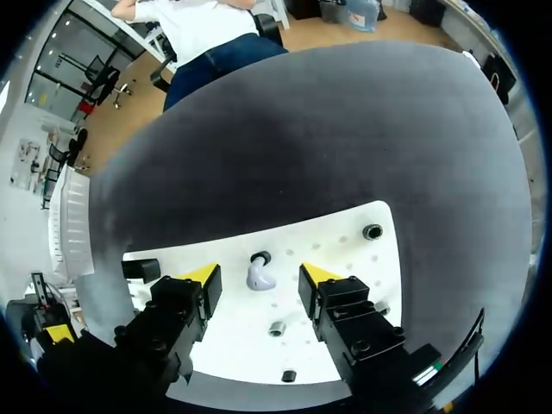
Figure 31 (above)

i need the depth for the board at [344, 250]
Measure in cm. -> 11.8 cm
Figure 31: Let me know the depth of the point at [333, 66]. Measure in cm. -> 14.5 cm
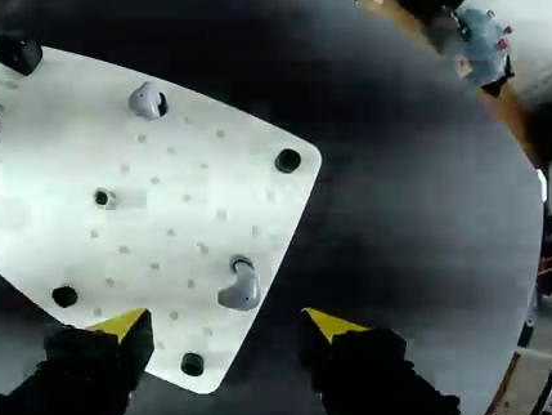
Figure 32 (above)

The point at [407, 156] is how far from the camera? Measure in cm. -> 18.7 cm
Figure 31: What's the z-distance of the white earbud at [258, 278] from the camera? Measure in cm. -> 9.7 cm
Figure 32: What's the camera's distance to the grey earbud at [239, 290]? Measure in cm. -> 10.9 cm
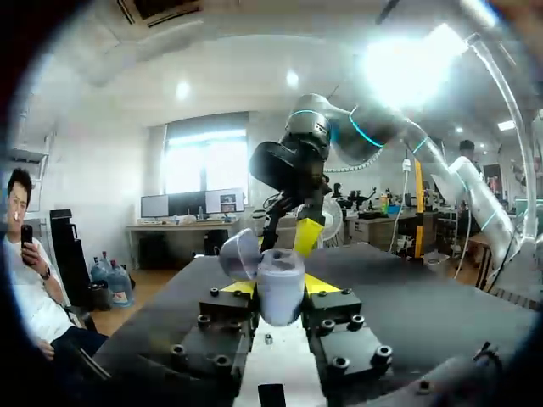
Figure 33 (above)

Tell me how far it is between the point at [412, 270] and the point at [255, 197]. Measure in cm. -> 266.6 cm
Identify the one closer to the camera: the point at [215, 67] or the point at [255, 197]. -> the point at [215, 67]
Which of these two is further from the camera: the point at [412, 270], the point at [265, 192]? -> the point at [265, 192]
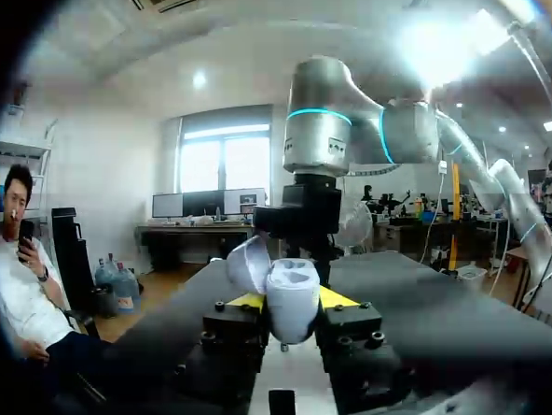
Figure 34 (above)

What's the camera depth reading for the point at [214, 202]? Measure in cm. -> 262.7 cm
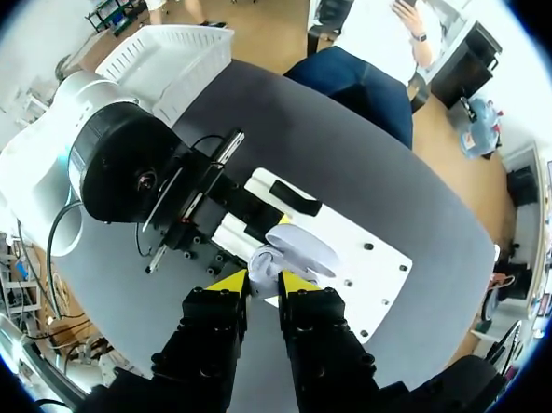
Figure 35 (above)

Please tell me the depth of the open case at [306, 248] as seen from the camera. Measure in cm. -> 10.0 cm
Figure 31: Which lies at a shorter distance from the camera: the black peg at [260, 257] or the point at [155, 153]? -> the black peg at [260, 257]
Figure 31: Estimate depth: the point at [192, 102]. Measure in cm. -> 19.1 cm
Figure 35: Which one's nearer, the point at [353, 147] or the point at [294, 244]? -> the point at [294, 244]
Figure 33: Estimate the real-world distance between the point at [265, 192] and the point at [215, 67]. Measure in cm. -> 204.9 cm
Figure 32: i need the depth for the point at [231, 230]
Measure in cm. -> 14.2 cm
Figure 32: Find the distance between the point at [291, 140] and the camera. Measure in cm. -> 15.7 cm
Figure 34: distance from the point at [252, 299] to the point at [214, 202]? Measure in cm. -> 267.4 cm
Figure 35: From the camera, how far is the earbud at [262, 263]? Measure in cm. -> 11.0 cm
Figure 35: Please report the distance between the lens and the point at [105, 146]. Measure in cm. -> 6.1 cm
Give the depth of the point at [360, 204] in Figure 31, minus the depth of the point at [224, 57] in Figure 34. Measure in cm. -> -158.4 cm
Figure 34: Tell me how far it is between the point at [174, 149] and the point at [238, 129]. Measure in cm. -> 117.9 cm
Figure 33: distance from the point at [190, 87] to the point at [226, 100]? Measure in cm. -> 65.7 cm
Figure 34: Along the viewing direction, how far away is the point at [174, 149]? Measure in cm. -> 301.0 cm
